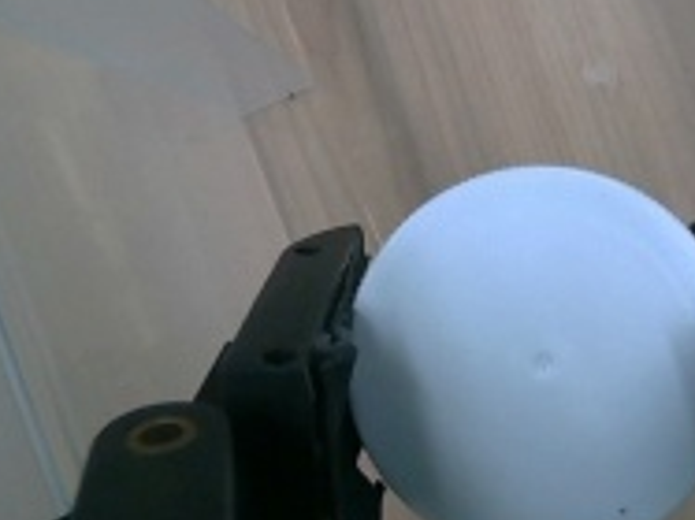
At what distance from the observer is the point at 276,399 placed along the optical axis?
2.91 inches

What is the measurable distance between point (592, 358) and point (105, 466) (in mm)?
46

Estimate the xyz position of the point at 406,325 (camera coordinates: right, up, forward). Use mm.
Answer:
(7, -7, 86)

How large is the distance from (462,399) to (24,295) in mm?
119

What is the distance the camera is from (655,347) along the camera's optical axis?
0.08 metres

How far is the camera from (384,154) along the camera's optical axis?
15.8cm

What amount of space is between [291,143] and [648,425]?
10.0 centimetres

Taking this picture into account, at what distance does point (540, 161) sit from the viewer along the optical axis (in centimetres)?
15.2

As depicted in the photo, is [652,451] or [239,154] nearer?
[652,451]

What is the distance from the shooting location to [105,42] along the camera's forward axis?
169 mm

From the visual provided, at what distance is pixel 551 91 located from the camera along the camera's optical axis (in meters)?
0.15

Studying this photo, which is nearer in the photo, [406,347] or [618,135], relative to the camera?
[406,347]

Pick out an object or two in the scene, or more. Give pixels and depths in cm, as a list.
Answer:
- ball (544,358): 8.2 cm

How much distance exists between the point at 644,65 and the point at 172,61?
9.3 cm

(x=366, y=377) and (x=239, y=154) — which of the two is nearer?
(x=366, y=377)

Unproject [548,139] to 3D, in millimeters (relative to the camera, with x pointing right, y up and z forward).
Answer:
(39, 23, 152)

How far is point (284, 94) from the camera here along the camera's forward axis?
0.530 feet

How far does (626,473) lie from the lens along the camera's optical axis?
8.0 centimetres
